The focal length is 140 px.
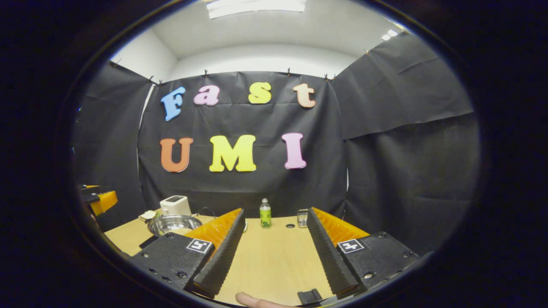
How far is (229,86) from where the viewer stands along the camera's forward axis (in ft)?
3.37

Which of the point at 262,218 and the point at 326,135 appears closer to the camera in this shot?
the point at 262,218

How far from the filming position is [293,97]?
1.07 metres

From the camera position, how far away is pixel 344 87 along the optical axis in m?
0.94

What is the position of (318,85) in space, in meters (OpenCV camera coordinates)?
(0.407, -0.784, 1.099)

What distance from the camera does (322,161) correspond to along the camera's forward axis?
1.04m

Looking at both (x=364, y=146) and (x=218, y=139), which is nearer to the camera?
(x=364, y=146)

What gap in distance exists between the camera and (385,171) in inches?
24.61

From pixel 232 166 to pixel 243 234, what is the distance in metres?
0.55

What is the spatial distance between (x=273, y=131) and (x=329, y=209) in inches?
33.79

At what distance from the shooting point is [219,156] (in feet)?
3.18

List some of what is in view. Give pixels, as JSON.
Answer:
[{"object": "pot", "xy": [173, 223]}]

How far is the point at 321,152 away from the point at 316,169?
0.16 meters

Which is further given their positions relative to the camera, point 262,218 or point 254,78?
point 254,78

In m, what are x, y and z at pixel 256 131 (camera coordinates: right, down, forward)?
(-0.144, -0.231, 1.023)

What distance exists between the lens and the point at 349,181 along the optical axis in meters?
0.97

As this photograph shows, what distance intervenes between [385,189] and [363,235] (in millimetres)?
816

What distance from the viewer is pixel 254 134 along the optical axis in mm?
1019
